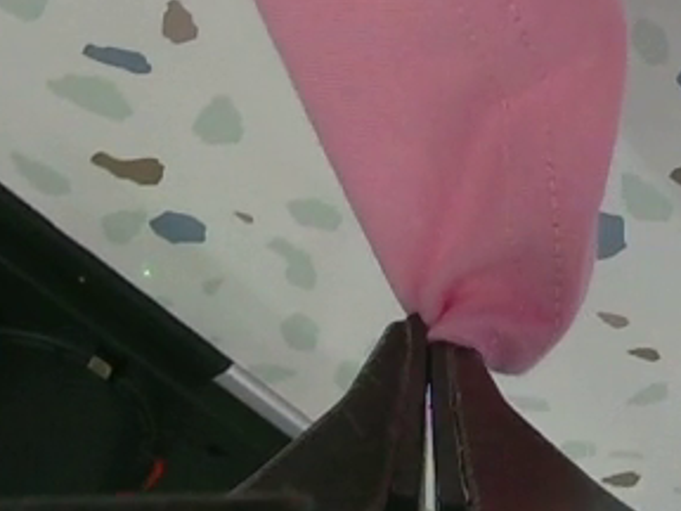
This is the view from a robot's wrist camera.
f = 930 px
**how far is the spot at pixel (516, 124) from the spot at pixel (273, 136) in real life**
9.9cm

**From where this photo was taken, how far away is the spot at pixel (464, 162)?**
14.6cm

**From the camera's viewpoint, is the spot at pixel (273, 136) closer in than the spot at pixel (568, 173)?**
Nope

